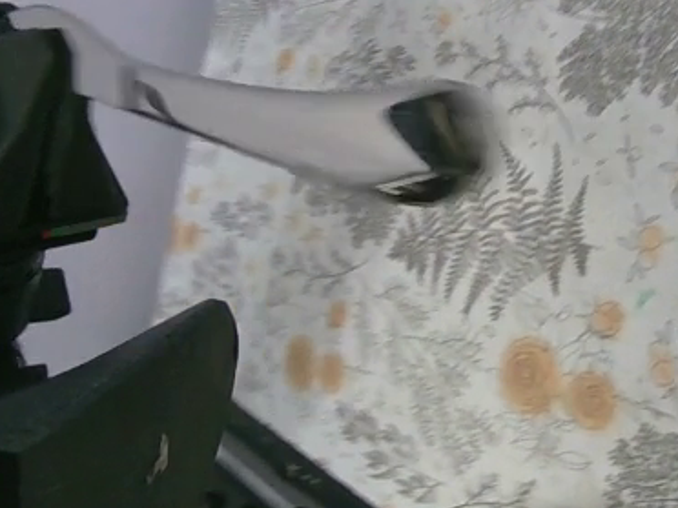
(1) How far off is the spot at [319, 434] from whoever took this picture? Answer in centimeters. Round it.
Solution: Its depth is about 54 cm.
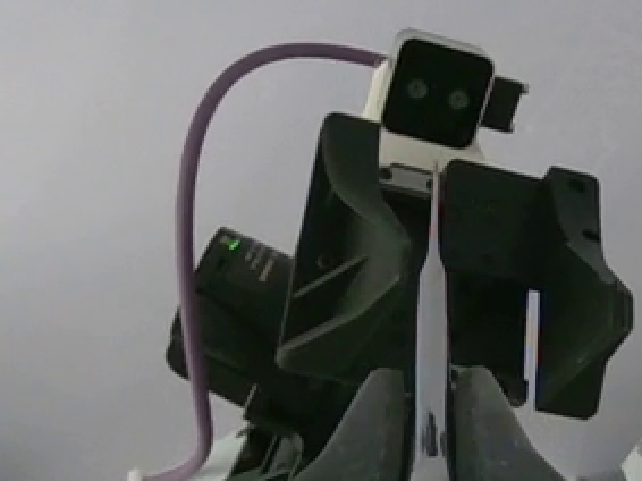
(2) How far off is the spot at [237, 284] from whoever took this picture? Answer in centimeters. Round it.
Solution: Its depth is about 43 cm.
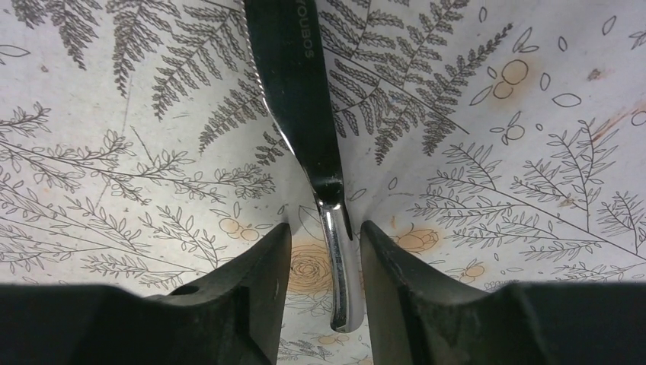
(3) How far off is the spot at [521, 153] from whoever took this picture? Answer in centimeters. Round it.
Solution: Its depth is about 13 cm.
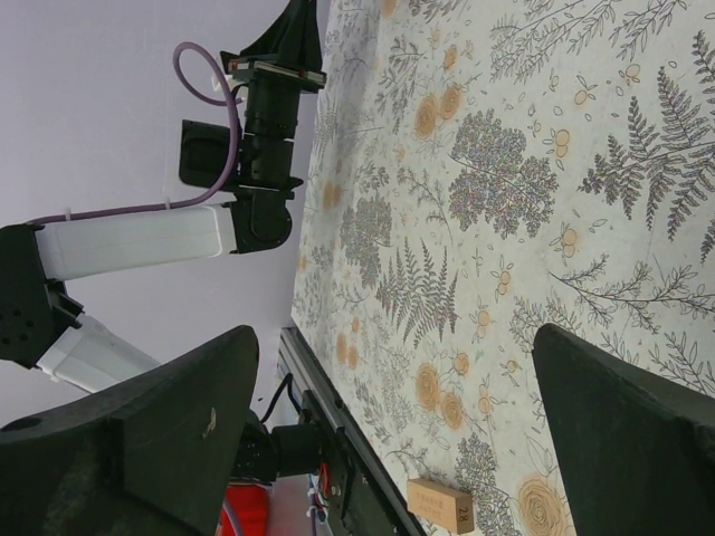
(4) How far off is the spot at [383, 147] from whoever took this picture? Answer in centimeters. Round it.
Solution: Its depth is about 52 cm.
